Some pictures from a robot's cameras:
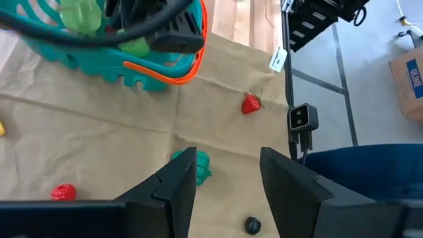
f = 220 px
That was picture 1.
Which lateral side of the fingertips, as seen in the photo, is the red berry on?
left
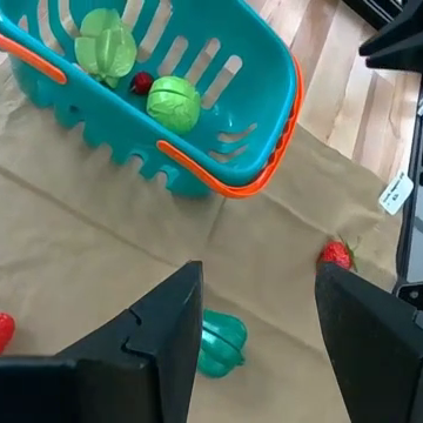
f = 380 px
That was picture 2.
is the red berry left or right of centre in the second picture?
left
